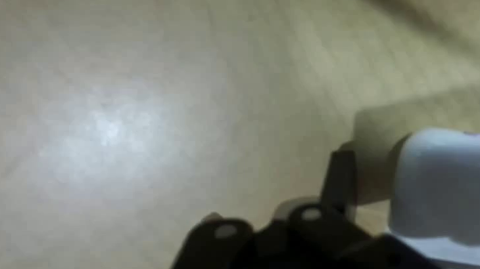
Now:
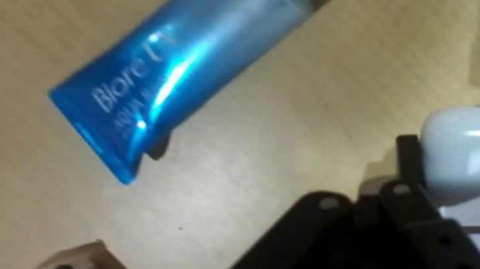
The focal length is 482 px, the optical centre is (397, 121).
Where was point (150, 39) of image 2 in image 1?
out of view
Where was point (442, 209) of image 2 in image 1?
moved
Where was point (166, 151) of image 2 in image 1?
out of view
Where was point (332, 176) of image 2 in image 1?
[180, 83]
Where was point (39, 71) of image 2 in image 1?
out of view
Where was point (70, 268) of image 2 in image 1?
out of view
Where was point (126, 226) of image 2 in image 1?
out of view
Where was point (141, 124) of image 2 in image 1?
out of view
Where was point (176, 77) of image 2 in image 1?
out of view
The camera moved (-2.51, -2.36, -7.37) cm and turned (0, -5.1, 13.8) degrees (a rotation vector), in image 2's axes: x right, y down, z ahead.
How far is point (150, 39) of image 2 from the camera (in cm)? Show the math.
Match in image 1: out of view, so can't triangulate
Depth ≈ 20.2 cm
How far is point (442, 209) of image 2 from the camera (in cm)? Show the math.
Match in image 1: it moved, so can't triangulate
Depth ≈ 15.9 cm
